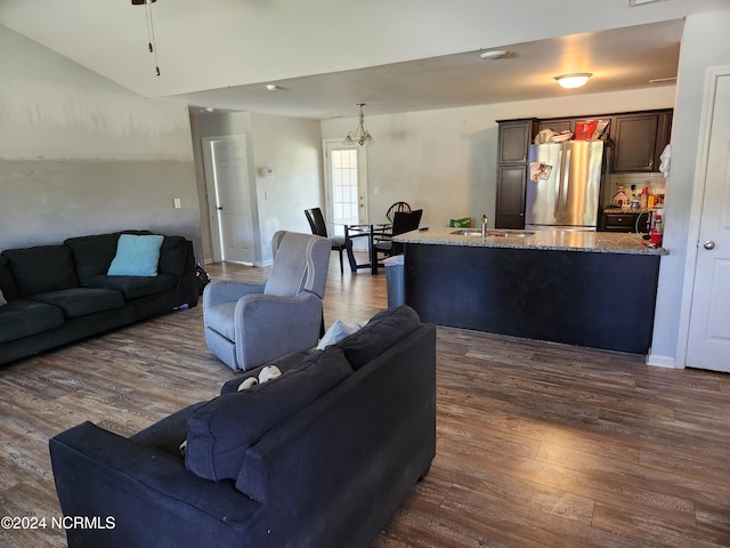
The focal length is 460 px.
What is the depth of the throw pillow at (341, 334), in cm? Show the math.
Edges: (317, 349), (367, 320)
True span ≈ 24.0 cm
Span in the image = √((367 - 317)² + (349 - 320)²) = 58 px
Distance from the camera = focal length · true span / span in the image = 460 · 24.0 / 58 = 190.3 cm
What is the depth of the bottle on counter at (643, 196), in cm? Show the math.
Edges: (644, 185), (643, 209)
True span ≈ 30.5 cm
Span in the image = √((644 - 643)² + (209 - 185)²) = 24 px
Distance from the camera = focal length · true span / span in the image = 460 · 30.5 / 24 = 584.6 cm
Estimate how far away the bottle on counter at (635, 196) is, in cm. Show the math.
Edges: (635, 184), (635, 209)
True span ≈ 31.5 cm
Span in the image = 209 - 184 = 25 px
Distance from the camera = focal length · true span / span in the image = 460 · 31.5 / 25 = 579.6 cm
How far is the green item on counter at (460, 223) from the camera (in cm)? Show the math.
Edges: (449, 222), (471, 222)
True span ≈ 30.8 cm
Span in the image = 471 - 449 = 22 px
Distance from the camera = focal length · true span / span in the image = 460 · 30.8 / 22 = 644.0 cm
